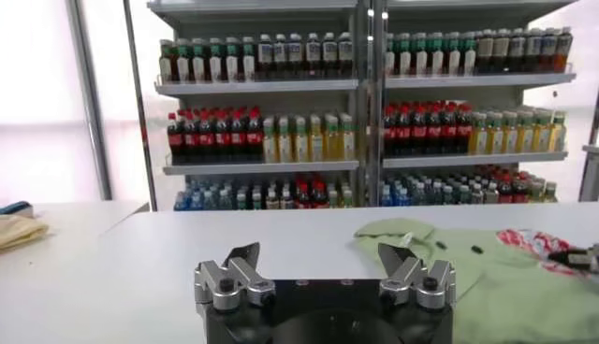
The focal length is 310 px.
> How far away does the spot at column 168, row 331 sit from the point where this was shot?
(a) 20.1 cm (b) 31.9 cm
b
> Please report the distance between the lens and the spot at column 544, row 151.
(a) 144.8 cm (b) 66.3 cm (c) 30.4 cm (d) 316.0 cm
a
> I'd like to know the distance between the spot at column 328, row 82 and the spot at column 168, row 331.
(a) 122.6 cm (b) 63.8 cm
a
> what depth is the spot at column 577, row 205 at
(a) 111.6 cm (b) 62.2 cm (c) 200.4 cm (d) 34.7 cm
b
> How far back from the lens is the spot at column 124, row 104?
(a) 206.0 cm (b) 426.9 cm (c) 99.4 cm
a
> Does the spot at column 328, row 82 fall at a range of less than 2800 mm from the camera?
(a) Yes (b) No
a
